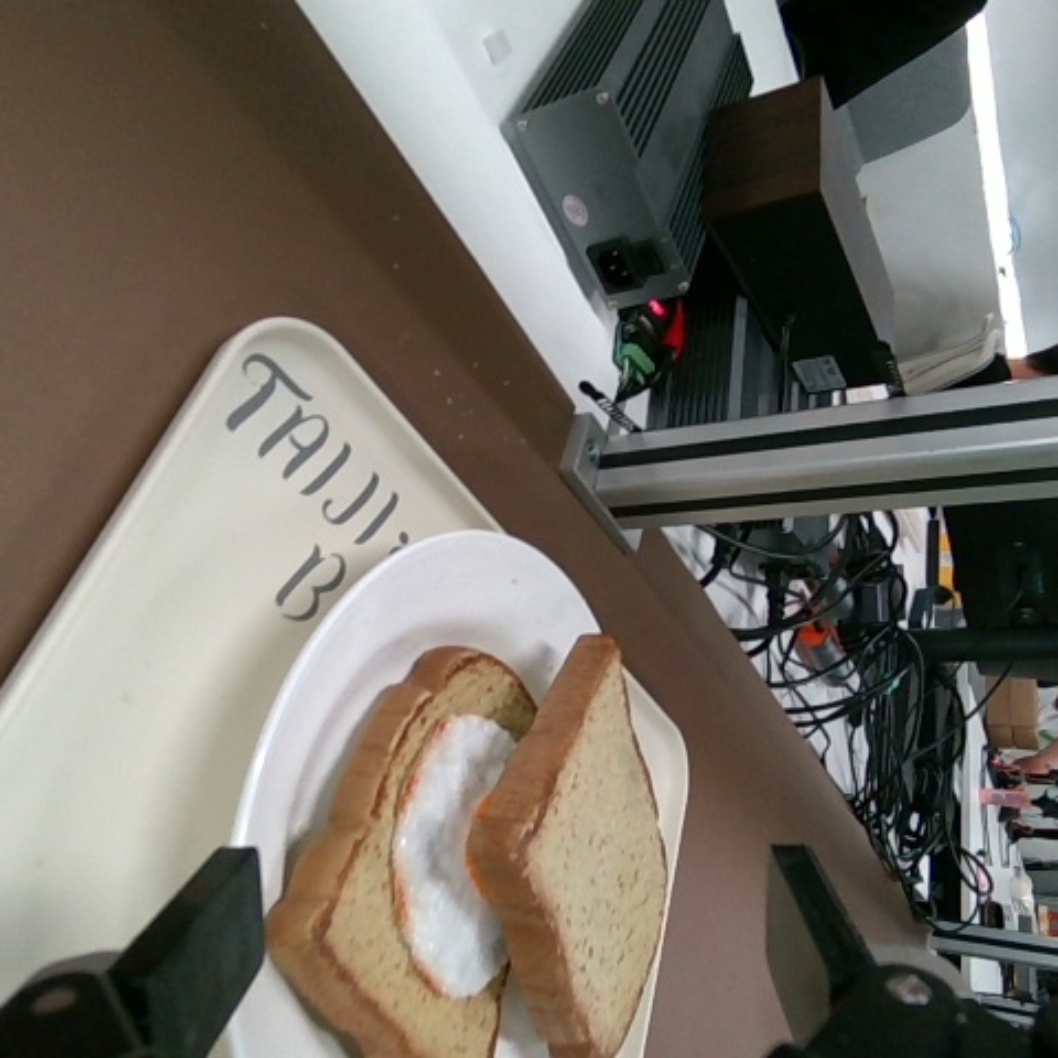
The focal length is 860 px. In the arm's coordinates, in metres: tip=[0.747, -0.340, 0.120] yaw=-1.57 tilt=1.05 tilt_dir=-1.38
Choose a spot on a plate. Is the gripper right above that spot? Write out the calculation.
Plate: pixel (479, 589)
Spot straight below the gripper: (134, 796)
Offset right in the picture: about 0.124 m
Offset up in the picture: about 0.056 m
Picture right, in the arm's axes = (cos(yaw), sin(yaw)) = (cos(-1.57), sin(-1.57)) = (0.001, -1.000)
Picture up, in the arm's axes = (-sin(yaw), cos(yaw)) = (1.000, 0.001)
Move = offset right * picture right + offset up * picture up = 0.124 * (0.001, -1.000) + 0.056 * (1.000, 0.001) = (0.056, -0.124) m
New position = tip + move = (0.747, -0.340) + (0.056, -0.124) = (0.803, -0.464) m
Length of the move = sqrt(0.056^2 + (-0.124)^2) = 0.136 m
Lined up (within 0.02 m)? 0.136 >= 0.02, so no
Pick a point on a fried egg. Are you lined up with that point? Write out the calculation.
Fried egg: pixel (448, 926)
Spot straight below the gripper: (134, 796)
Offset right in the picture: about 0.084 m
Offset up in the picture: about -0.054 m
Picture right, in the arm's axes = (cos(yaw), sin(yaw)) = (cos(-1.57), sin(-1.57)) = (0.001, -1.000)
Picture up, in the arm's axes = (-sin(yaw), cos(yaw)) = (1.000, 0.001)
Move = offset right * picture right + offset up * picture up = 0.084 * (0.001, -1.000) + (-0.054) * (1.000, 0.001) = (-0.054, -0.084) m
New position = tip + move = (0.747, -0.340) + (-0.054, -0.084) = (0.693, -0.424) m
Length of the move = sqrt((-0.054)^2 + (-0.084)^2) = 0.100 m
Lined up (within 0.02 m)? 0.100 >= 0.02, so no
